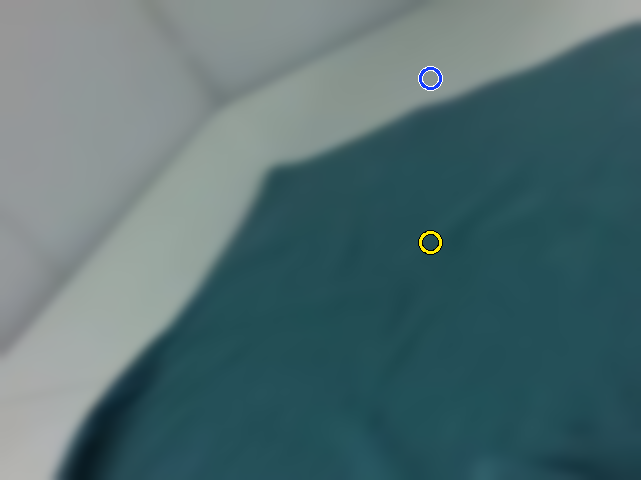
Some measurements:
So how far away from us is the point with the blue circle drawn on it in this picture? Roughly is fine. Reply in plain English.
The depth of the point with the blue circle drawn on it is 815 mm.
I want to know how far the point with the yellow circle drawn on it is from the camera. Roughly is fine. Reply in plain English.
Seen from the camera, the point with the yellow circle drawn on it lies at a depth of 551 mm.
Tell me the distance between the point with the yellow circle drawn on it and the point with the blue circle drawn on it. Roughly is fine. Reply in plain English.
A straight line from the point with the yellow circle drawn on it to the point with the blue circle drawn on it would be 307 mm long.
